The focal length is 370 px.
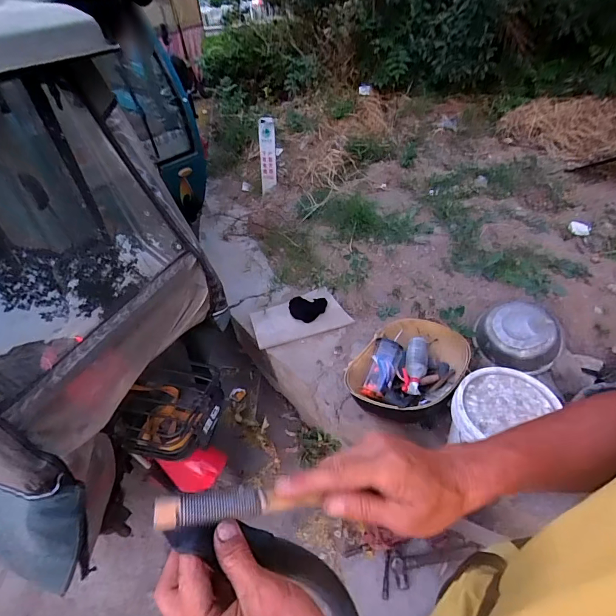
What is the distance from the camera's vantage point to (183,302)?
43.20 inches

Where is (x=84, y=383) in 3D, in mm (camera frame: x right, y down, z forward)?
(-660, 221, 1100)

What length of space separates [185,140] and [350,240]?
40.58 inches

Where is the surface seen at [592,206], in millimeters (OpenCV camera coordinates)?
(1307, -468, 1718)

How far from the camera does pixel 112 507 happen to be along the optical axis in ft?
3.80

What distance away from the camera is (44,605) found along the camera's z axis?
1.22m

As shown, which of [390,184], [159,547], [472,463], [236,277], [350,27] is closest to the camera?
[472,463]

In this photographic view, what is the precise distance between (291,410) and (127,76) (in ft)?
6.36

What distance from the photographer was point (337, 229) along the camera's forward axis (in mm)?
1680

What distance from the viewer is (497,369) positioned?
95.5cm

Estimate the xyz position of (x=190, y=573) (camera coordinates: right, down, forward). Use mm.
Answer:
(-84, 190, 268)

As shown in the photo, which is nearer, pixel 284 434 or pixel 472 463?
pixel 472 463

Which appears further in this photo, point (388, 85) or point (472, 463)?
point (388, 85)

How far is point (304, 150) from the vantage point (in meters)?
2.42

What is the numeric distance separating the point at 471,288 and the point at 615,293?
457 millimetres

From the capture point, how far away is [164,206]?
0.94 metres

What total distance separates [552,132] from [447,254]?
4.179ft

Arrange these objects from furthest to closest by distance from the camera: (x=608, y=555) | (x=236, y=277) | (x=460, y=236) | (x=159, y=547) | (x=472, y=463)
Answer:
(x=236, y=277)
(x=460, y=236)
(x=159, y=547)
(x=472, y=463)
(x=608, y=555)

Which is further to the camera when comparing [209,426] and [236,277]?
[236,277]

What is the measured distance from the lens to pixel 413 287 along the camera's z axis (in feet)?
4.93

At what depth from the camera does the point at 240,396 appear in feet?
5.77

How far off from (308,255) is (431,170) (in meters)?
0.90

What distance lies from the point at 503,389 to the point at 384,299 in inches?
25.85
